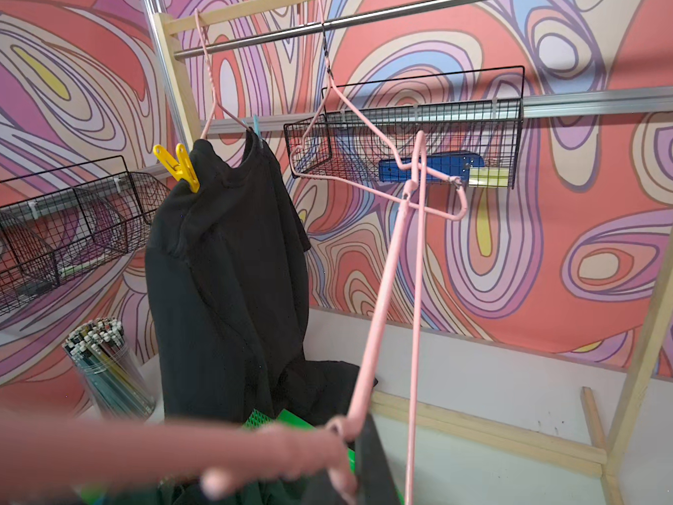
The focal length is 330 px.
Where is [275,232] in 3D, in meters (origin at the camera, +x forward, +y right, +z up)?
(0.562, -0.100, 0.031)

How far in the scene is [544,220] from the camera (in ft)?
1.975

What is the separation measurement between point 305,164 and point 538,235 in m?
0.520

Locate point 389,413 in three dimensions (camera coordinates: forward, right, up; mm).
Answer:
(588, 94, -264)

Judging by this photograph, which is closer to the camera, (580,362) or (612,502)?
(612,502)

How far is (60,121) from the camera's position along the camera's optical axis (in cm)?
66.7

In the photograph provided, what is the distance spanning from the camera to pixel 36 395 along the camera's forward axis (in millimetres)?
690

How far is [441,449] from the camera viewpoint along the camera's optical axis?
0.530 metres

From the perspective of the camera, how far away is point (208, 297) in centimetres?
37.4

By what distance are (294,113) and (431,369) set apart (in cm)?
59.7

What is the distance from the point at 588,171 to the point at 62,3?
3.290ft

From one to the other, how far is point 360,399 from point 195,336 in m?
0.302

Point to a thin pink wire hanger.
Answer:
[380,306]

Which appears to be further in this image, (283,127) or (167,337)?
(283,127)

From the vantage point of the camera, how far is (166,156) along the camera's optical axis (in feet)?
1.069

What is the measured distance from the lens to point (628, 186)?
0.521 metres

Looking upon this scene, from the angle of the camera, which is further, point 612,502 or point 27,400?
point 27,400

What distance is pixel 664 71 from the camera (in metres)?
0.444
